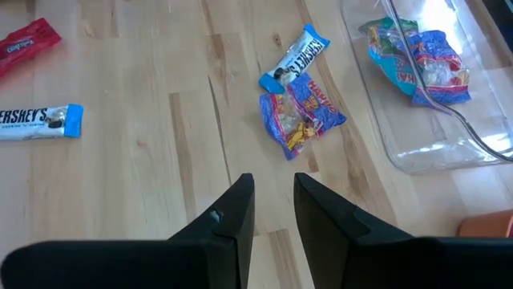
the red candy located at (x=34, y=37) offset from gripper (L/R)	left by 24.4 cm
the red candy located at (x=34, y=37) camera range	27.3 cm
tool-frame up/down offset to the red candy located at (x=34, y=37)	up by 6.3 cm
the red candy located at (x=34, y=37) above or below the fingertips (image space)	above
